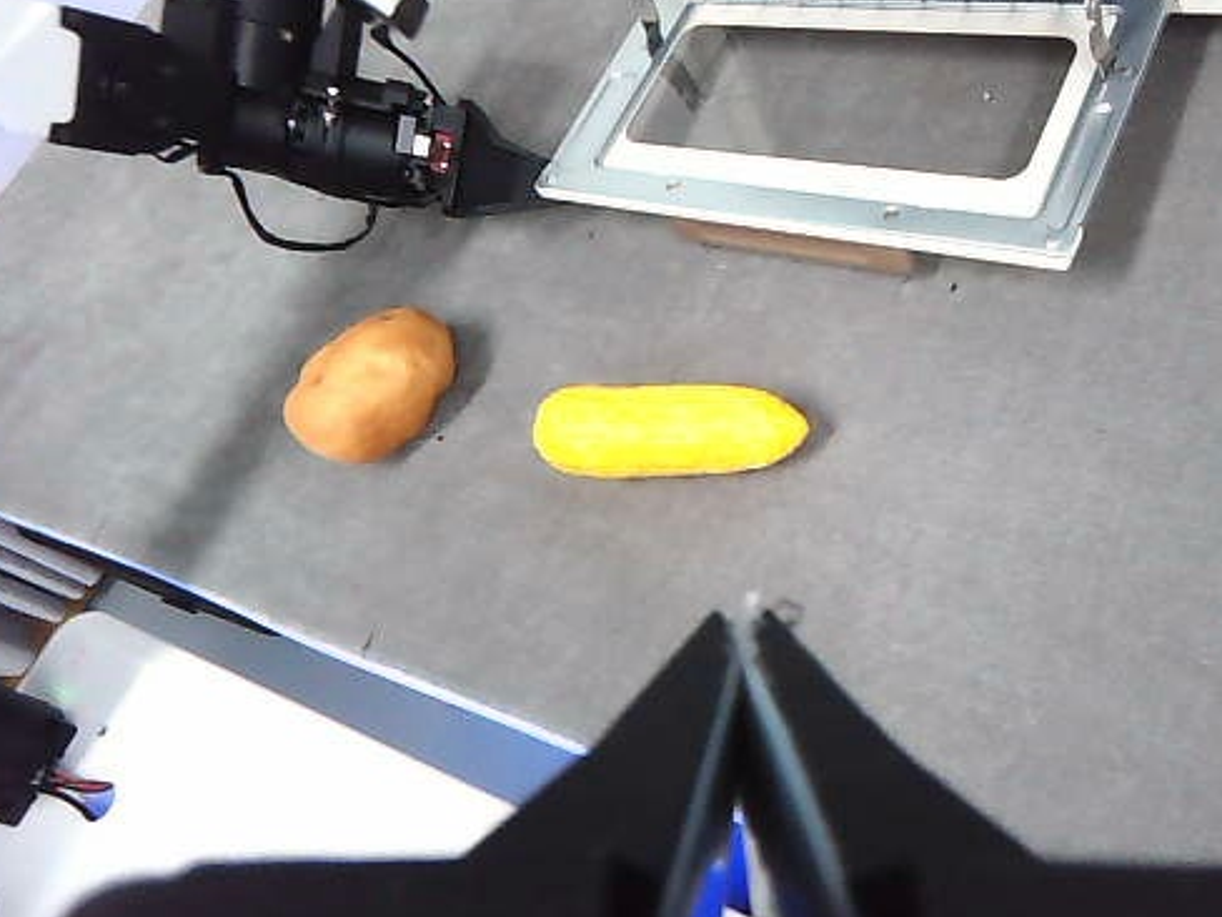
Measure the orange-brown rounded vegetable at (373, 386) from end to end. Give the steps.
Physical size ≈ 9.3 cm
Endpoints: (309, 450), (439, 321)
Apparent size = √((439 - 309)² + (450 - 321)²) = 183 px
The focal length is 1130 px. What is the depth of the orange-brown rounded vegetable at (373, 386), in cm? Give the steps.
Distance from the camera = focal length · physical size / apparent size = 1130 · 9.3 / 183 = 57.4 cm
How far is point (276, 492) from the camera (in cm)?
62.6
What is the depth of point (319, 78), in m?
0.566
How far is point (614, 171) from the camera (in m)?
0.590
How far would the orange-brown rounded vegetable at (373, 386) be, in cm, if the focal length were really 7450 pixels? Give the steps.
Distance from the camera = focal length · physical size / apparent size = 7450 · 9.3 / 183 = 378.6 cm
